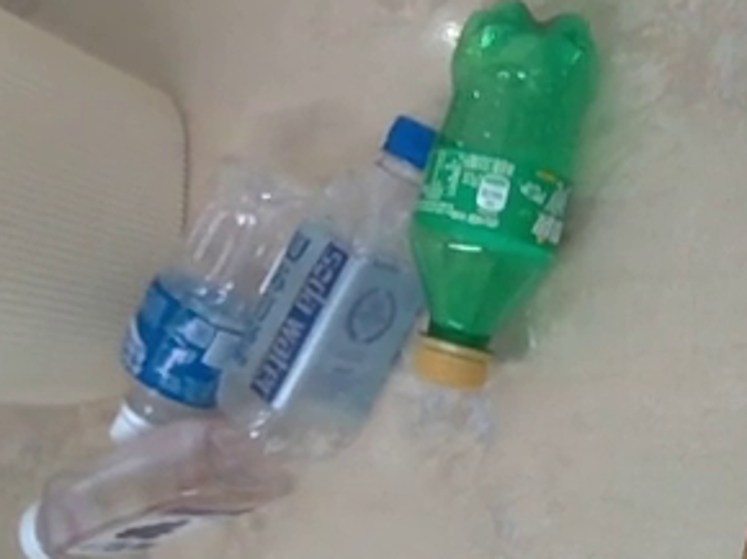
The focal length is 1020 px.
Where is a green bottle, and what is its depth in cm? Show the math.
Position in the image: (490, 215)
Edge pixels: (448, 385), (538, 22)
Size in pixels = √((538 - 448)² + (385 - 22)²) = 374 px
True size ≈ 15.2 cm
Depth = focal length × true size / size in pixels = 1020 × 15.2 / 374 = 41.5 cm
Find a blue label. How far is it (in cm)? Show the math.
Position in the image: (173, 351)
Edge pixels: (159, 390), (198, 312)
Size in pixels = √((198 - 159)² + (390 - 312)²) = 87 px
True size ≈ 4.4 cm
Depth = focal length × true size / size in pixels = 1020 × 4.4 / 87 = 51.6 cm
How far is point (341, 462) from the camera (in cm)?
48.5
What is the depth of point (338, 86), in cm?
55.3
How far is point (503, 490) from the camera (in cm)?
42.5
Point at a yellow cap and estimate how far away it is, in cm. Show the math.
Position in the image: (449, 364)
Edge pixels: (415, 355), (487, 375)
Size in pixels = √((487 - 415)² + (375 - 355)²) = 75 px
True size ≈ 3.0 cm
Depth = focal length × true size / size in pixels = 1020 × 3.0 / 75 = 40.8 cm
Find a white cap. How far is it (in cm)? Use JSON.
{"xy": [37, 555], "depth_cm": 54.3}
